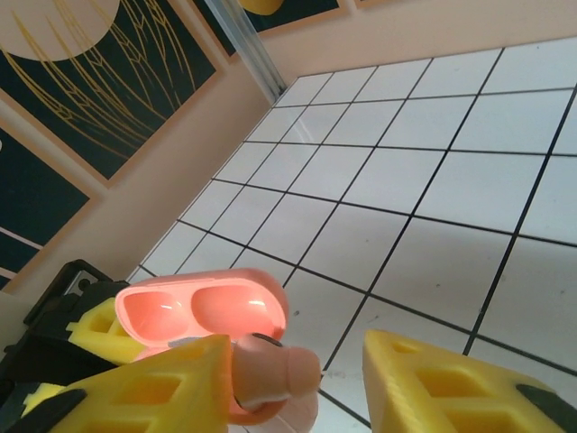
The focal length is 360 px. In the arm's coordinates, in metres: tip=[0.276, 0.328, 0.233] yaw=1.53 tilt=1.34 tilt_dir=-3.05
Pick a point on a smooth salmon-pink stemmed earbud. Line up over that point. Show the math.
Smooth salmon-pink stemmed earbud: pixel (270, 372)
Spot straight below the gripper: (296, 351)
Offset right in the picture ≈ -0.003 m
Offset up in the picture ≈ -0.008 m
Picture right, in the arm's axes = (cos(yaw), sin(yaw)) = (cos(1.53), sin(1.53)) = (0.041, 0.999)
Picture up, in the arm's axes = (-sin(yaw), cos(yaw)) = (-0.999, 0.041)
Move = offset right * picture right + offset up * picture up = -0.003 * (0.041, 0.999) + (-0.008) * (-0.999, 0.041) = (0.008, -0.003) m
New position = tip + move = (0.276, 0.328) + (0.008, -0.003) = (0.284, 0.325) m
Length of the move = sqrt(0.008^2 + (-0.003)^2) = 0.009 m
Lined up before moving (within 0.02 m)? 0.009 < 0.02, so yes
